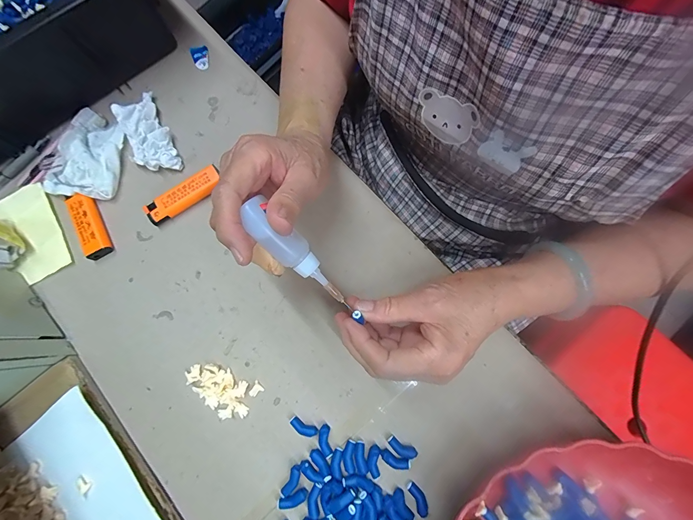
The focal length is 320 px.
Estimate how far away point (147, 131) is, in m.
0.319
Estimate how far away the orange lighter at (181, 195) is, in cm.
32.1
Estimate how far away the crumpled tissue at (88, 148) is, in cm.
33.3
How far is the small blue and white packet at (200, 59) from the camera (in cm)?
36.8
